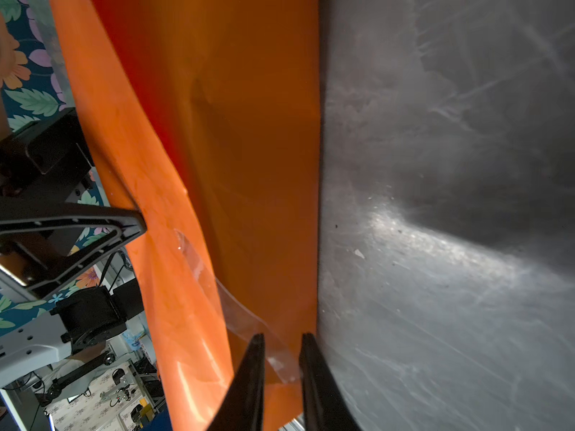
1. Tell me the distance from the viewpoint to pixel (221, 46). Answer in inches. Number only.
2.8
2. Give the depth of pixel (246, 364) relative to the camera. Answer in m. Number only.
0.077
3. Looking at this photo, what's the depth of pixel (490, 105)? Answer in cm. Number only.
8.1
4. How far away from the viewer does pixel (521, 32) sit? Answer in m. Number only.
0.071
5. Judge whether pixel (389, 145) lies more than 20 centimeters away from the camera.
Nope
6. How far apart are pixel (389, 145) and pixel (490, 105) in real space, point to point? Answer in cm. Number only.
3.4
